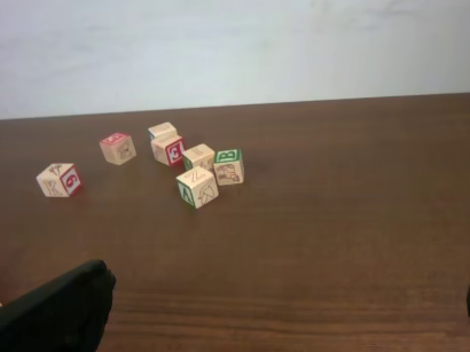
Q: Are my finger tips less than 10 centimetres off from the tan block located at <197, 185>?
[1] Yes [2] No
A: [2] No
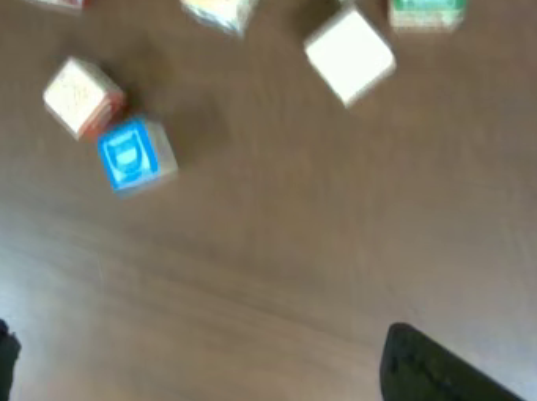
Q: Are my finger tips less than 8 centimetres off from the blue-edged block?
[1] Yes [2] No
A: [2] No
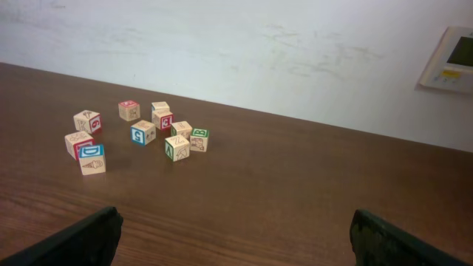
Q: Are my finger tips less than 14 centimetres off from the tan block located at <176, 147>?
[1] Yes [2] No
A: [2] No
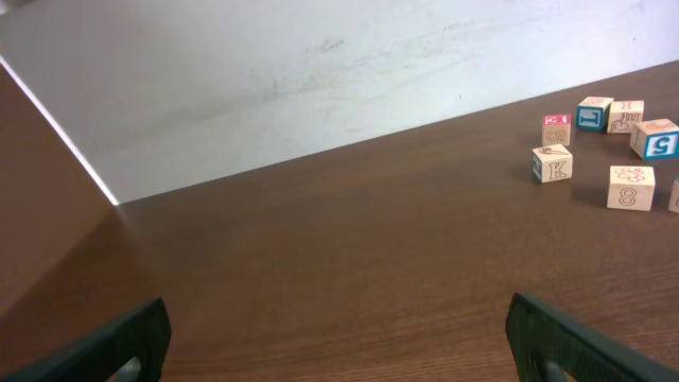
Q: Are my finger tips less than 78 centimetres off from the tan block located at <632, 178>?
[1] No [2] Yes
A: [2] Yes
